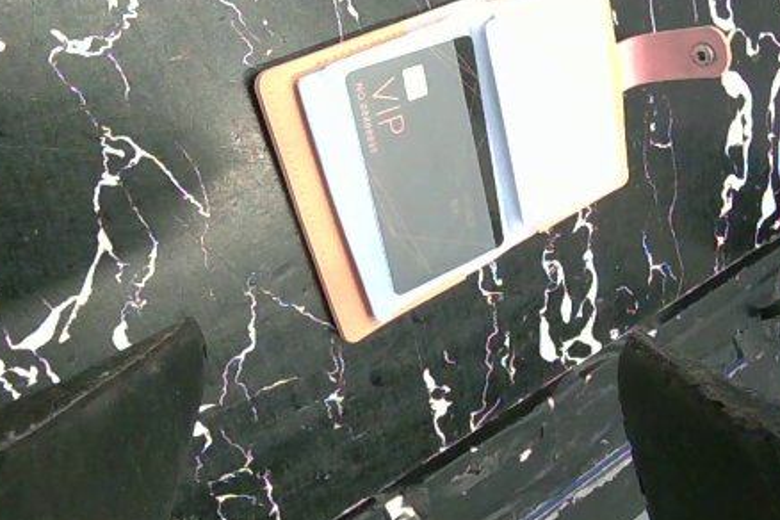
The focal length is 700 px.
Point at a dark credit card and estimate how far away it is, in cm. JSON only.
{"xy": [419, 111], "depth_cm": 24.8}
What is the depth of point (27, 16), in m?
0.18
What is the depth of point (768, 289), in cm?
43.7
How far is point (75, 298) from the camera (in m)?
0.21
